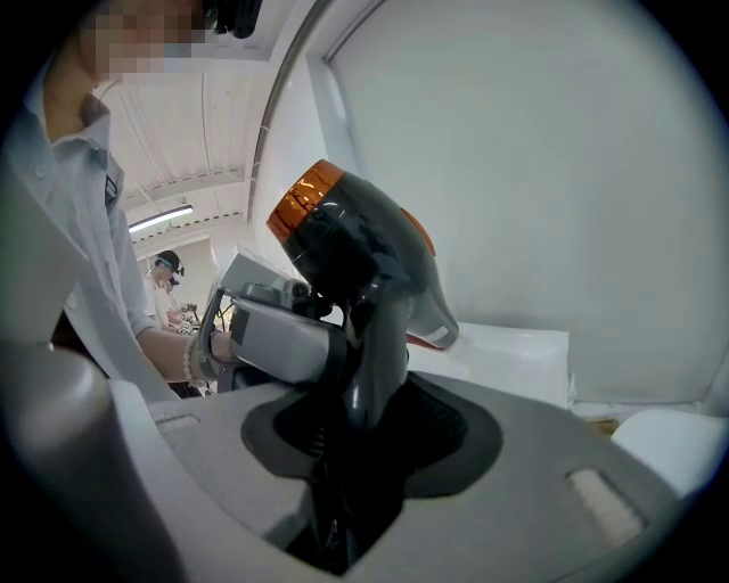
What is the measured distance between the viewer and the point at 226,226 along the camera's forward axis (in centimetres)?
359.9

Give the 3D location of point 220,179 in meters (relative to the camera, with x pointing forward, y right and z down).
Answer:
(1.966, -2.322, -1.704)

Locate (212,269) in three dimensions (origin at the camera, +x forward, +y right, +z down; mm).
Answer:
(3460, -3879, -434)

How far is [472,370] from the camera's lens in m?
0.365

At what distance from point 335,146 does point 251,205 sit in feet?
12.047

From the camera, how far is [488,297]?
21.57 inches

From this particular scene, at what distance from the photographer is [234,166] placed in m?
1.962

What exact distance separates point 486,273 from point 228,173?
11.527 ft

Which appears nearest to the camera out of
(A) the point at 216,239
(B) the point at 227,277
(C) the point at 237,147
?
(B) the point at 227,277

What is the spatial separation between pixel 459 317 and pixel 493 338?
0.251 metres

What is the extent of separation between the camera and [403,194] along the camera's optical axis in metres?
0.697

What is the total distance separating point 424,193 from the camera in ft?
2.044

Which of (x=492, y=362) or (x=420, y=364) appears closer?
(x=492, y=362)

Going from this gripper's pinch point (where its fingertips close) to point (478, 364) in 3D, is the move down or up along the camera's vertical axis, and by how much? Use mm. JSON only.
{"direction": "down", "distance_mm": 148}

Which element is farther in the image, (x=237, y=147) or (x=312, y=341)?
(x=237, y=147)

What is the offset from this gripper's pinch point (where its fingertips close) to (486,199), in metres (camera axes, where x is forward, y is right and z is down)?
(0.355, 0.401, -0.338)

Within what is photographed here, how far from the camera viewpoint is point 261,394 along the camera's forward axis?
0.066 m

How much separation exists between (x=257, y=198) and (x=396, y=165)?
2879 mm

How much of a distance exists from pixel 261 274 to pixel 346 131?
3.648 ft

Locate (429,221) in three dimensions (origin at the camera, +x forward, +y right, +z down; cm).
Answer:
(64.5, 25.4, -26.2)

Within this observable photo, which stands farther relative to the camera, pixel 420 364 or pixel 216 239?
pixel 216 239

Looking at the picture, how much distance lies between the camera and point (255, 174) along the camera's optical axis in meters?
2.201

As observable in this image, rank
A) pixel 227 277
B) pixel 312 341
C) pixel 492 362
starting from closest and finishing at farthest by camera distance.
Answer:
pixel 312 341, pixel 227 277, pixel 492 362

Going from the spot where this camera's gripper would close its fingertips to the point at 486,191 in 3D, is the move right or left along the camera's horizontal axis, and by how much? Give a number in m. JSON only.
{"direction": "right", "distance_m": 0.400}

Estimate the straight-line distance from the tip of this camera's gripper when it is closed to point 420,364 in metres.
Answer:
0.420

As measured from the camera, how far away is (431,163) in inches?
21.98

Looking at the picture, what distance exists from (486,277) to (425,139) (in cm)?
57.9
